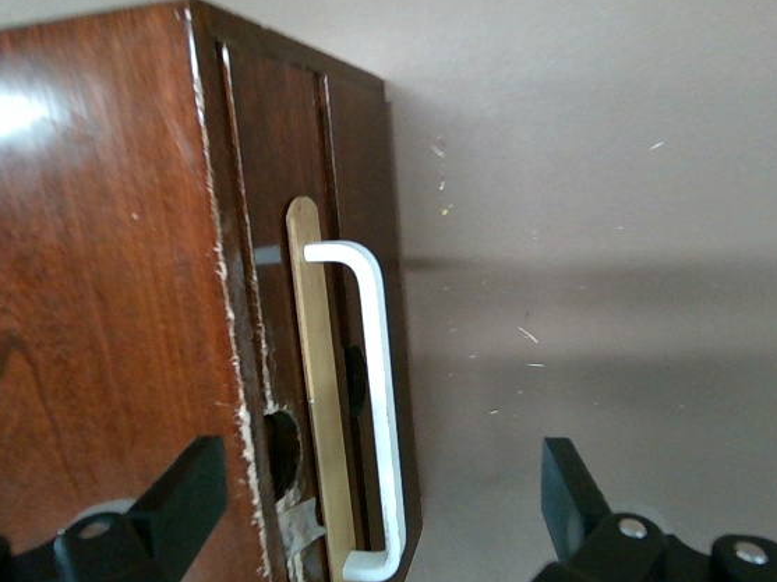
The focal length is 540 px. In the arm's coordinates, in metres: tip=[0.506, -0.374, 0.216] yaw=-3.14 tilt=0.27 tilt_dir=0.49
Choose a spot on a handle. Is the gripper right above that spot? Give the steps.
Handle: at (378, 376)
Spot straight below the gripper: (480, 274)
Error right in the image ~ -0.023 m
Error up in the image ~ -0.006 m
Image right, in the arm's axes = (cos(yaw), sin(yaw)) = (cos(-3.14), sin(-3.14)) = (-1.000, -0.002)
Image up, in the arm's axes = (-sin(yaw), cos(yaw)) = (0.002, -1.000)
Move = error right * image right + error up * image up = -0.023 * (-1.000, -0.002) + (-0.006) * (0.002, -1.000) = (0.023, 0.006) m
Target = tip + move = (0.506, -0.374) + (0.023, 0.006) = (0.529, -0.368) m
Distance to move = sqrt(0.023**2 + 0.006**2) = 0.024 m
Lined up (within 0.02 m)? 0.024 >= 0.02, so no
